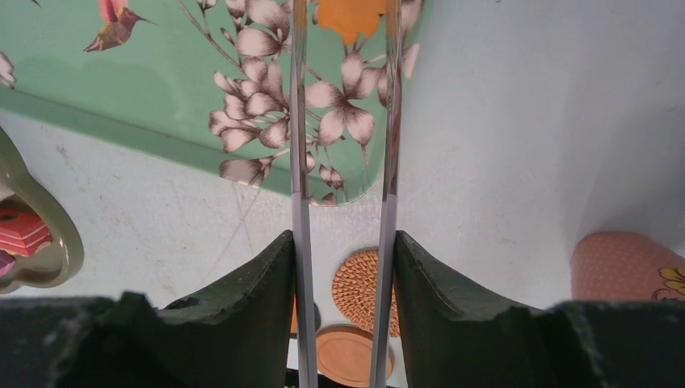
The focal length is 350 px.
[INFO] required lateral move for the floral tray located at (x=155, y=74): left
